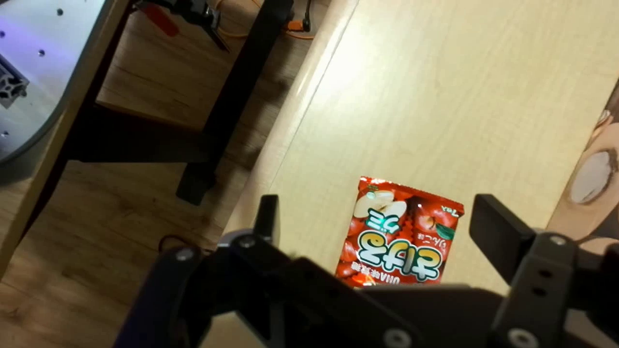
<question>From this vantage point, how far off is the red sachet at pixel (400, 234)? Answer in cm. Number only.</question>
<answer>32.0</answer>
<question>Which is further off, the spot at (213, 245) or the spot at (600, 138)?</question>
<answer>spot at (213, 245)</answer>
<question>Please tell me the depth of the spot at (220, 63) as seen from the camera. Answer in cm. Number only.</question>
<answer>112.9</answer>
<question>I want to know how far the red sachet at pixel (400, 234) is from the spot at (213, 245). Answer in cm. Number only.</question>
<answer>95.1</answer>
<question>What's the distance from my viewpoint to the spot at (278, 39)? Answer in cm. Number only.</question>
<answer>113.4</answer>
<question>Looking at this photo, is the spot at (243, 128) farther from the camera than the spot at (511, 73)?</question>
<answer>Yes</answer>
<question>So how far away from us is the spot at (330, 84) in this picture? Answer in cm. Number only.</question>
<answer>34.0</answer>
